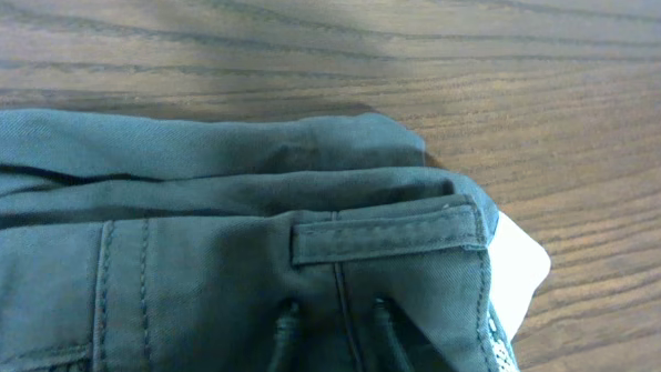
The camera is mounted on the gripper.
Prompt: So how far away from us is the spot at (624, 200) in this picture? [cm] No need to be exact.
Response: 17

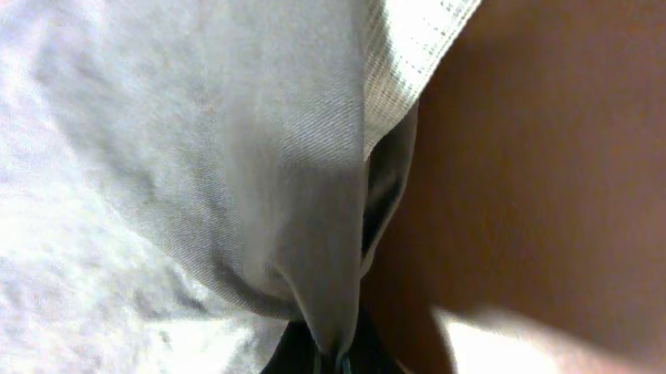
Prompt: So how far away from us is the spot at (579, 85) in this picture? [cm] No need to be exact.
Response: 10

